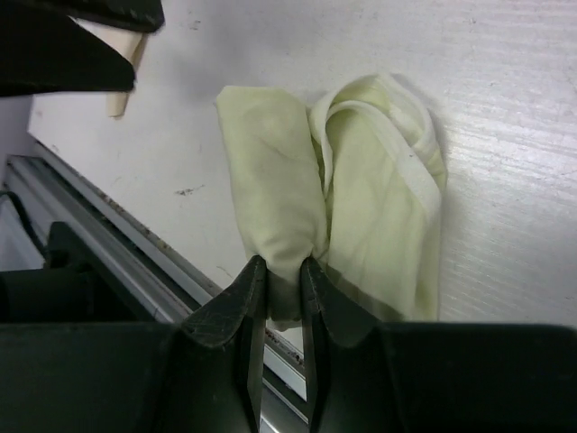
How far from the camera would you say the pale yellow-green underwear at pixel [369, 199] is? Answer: roughly 12.9cm
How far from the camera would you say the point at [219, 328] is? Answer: roughly 7.5cm
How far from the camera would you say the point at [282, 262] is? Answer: roughly 13.0cm
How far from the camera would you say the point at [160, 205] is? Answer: roughly 24.0cm
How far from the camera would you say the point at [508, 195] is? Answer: roughly 11.5cm
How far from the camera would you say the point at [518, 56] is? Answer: roughly 11.4cm
